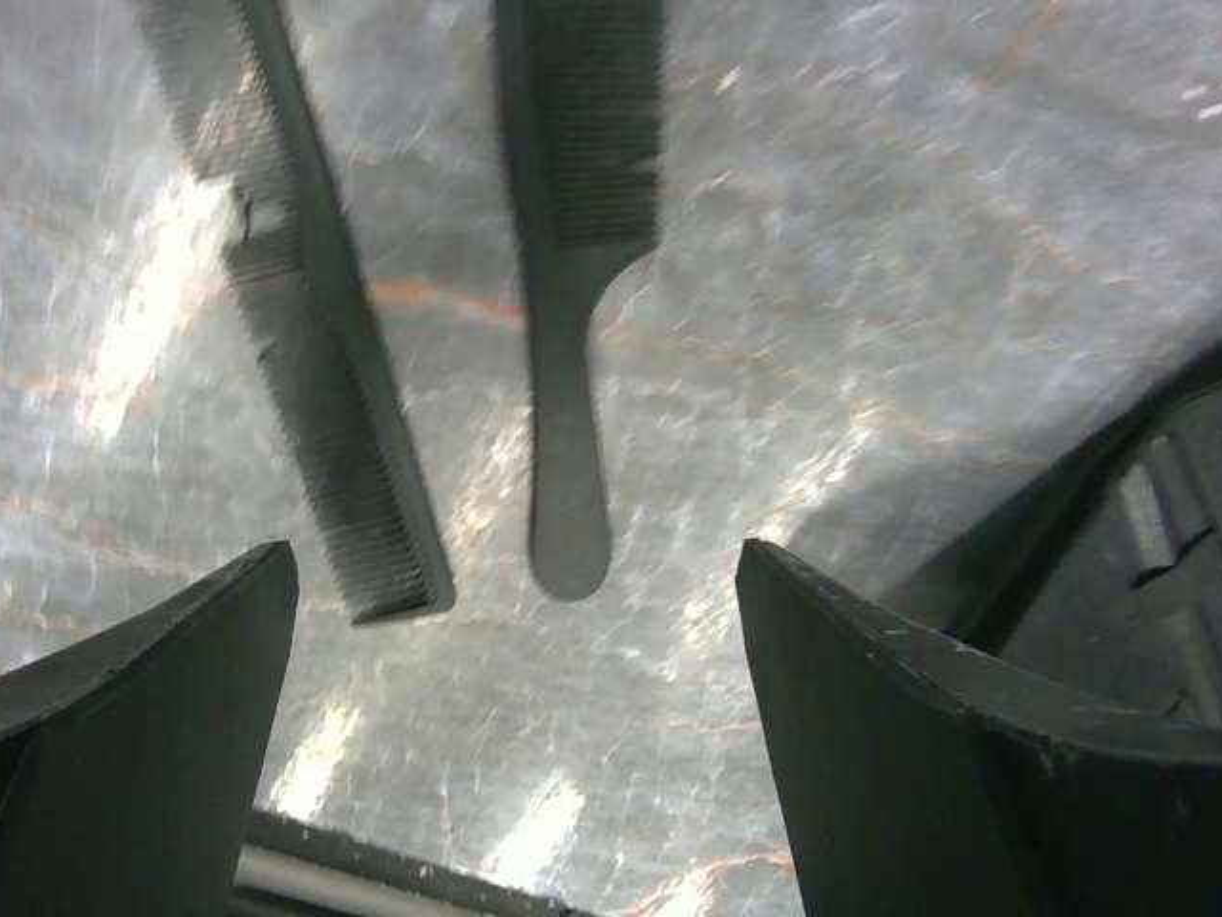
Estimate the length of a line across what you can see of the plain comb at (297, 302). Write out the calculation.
Real span ≈ 2.8 cm
Edges: (244, 320), (364, 280)
Span in pixels = sqrt((364 - 244)^2 + (320 - 280)^2) = 126 px
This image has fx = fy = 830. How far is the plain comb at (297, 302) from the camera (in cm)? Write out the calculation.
Depth = focal length * real span / span in pixels = 830 * 2.8 / 126 = 18.4 cm
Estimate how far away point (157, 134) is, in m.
0.166
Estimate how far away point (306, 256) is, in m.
0.179
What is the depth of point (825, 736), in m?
0.107
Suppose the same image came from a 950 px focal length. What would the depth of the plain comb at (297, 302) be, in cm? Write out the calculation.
Depth = focal length * real span / span in pixels = 950 * 2.8 / 126 = 21.1 cm
